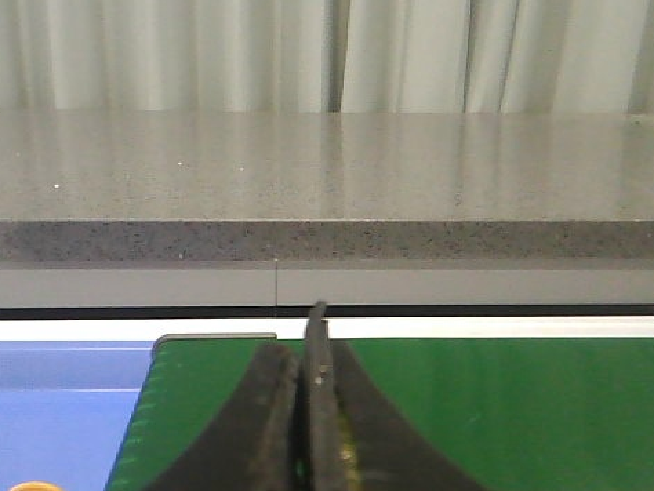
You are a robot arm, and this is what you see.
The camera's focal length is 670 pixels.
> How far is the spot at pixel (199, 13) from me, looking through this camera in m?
The depth is 1.118 metres.
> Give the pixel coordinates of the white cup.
There isn't a white cup in this view.
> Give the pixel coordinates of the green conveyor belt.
(520, 411)
